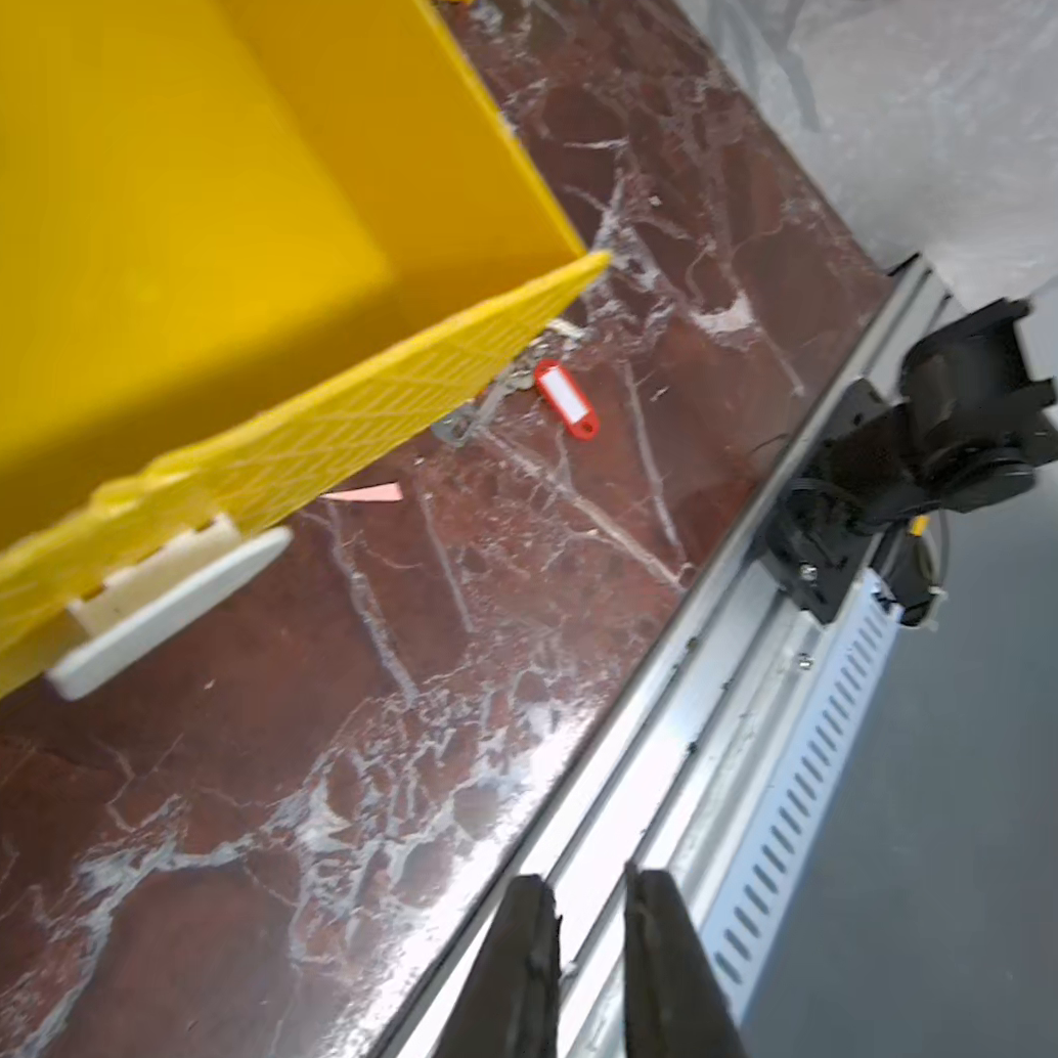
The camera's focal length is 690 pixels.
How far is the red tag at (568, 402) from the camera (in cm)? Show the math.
True size ≈ 4.8 cm
Edge pixels: (540, 363), (593, 436)
Size in the image = sqrt((593 - 540)^2 + (436 - 363)^2) = 90 px
Depth = focal length * true size / size in the image = 690 * 4.8 / 90 = 36.8 cm
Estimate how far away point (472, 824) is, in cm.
29.2
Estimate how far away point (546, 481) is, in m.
0.368
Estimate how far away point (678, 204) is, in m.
0.506
